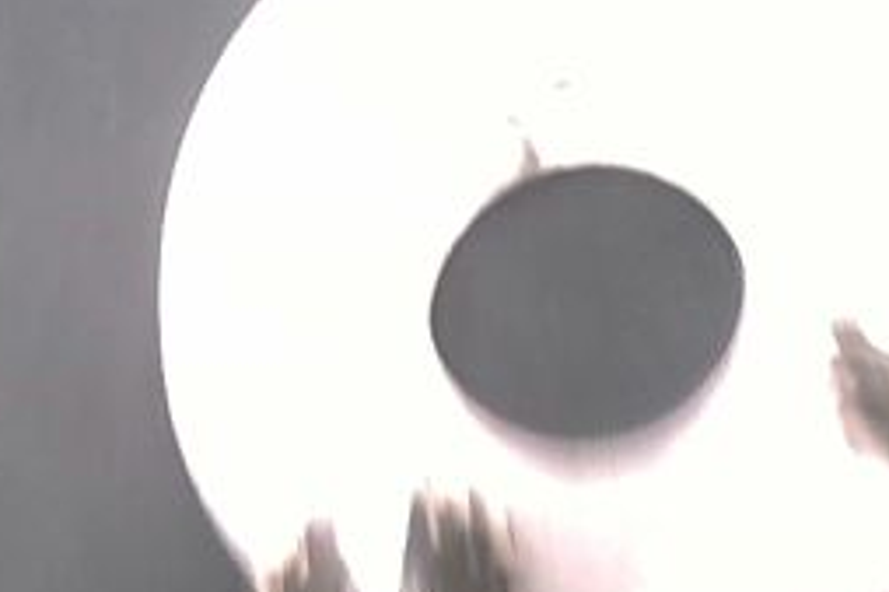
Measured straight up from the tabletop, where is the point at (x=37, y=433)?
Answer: 0.0 in
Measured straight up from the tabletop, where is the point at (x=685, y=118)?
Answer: 0.6 in
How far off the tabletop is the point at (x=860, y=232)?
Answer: 0.6 in
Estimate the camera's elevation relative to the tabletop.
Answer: 8.7 in
